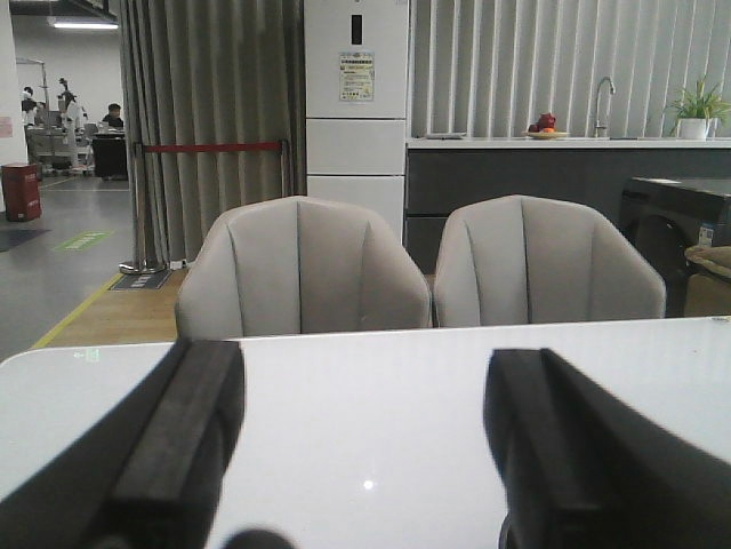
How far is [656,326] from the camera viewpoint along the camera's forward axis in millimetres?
922

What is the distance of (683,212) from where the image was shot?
1.980 metres

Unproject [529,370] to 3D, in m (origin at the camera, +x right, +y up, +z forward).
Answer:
(0.030, -0.022, 0.104)

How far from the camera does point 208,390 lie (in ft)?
0.310

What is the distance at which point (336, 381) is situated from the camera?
729 mm

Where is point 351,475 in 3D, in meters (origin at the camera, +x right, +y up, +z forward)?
(-0.015, -0.217, 0.540)

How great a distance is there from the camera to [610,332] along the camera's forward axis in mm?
898

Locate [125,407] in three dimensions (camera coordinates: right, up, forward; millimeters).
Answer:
(-37, -24, 87)

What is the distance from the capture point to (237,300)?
3.560 feet

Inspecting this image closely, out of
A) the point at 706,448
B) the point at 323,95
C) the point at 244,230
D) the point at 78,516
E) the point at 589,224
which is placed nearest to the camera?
the point at 78,516

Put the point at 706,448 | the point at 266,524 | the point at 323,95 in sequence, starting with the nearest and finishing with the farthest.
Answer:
the point at 266,524 → the point at 706,448 → the point at 323,95

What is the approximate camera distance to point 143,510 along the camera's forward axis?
7.3 centimetres

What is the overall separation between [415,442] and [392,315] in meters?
0.510

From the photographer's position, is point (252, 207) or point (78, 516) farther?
point (252, 207)

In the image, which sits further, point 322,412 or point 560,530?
point 322,412

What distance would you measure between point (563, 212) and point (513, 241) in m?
0.131

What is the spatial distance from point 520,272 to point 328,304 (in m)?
0.426

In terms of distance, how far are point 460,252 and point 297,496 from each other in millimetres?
731

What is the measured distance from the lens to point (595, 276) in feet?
3.903

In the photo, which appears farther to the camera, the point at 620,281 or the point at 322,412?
the point at 620,281

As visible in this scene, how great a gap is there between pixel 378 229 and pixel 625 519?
1.082m

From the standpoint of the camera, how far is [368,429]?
0.619 m

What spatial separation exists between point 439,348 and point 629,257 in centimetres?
55.6
